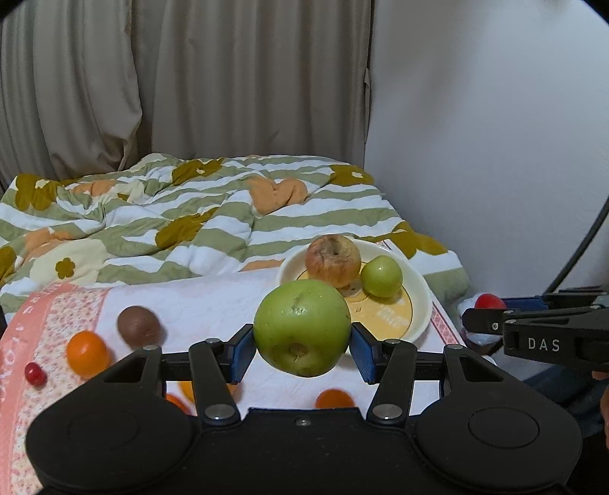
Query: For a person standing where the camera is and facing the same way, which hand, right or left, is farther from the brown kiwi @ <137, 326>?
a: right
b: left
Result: a
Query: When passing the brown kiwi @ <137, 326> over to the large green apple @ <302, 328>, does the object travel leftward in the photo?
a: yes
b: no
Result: b
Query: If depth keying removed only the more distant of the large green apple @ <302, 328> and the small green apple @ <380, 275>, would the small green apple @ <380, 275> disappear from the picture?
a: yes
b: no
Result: a
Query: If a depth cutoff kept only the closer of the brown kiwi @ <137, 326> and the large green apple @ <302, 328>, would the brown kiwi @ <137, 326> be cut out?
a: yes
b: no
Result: a
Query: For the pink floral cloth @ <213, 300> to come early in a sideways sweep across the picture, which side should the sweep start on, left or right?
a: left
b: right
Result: a
